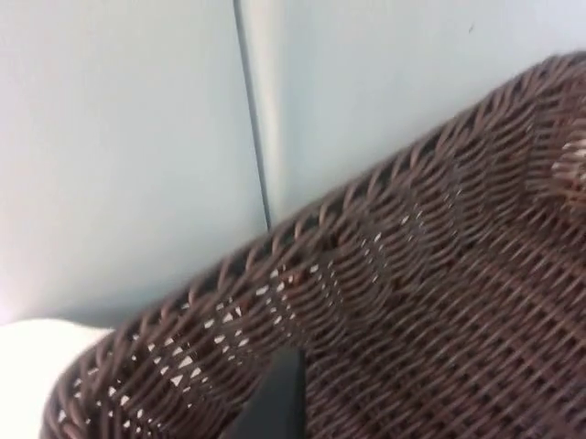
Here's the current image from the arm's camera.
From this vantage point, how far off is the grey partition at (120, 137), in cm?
21.7cm
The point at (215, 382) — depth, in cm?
22.2cm
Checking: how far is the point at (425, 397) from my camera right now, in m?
0.234m
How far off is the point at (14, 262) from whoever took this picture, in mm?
243mm
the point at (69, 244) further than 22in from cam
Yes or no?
No
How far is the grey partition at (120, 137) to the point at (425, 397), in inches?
6.3in
